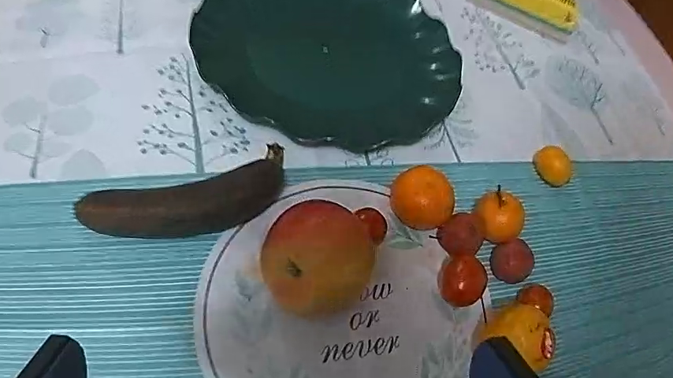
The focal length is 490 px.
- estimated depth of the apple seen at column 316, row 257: 26 centimetres.
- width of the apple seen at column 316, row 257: 7 centimetres.
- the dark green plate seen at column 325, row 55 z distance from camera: 41 centimetres.
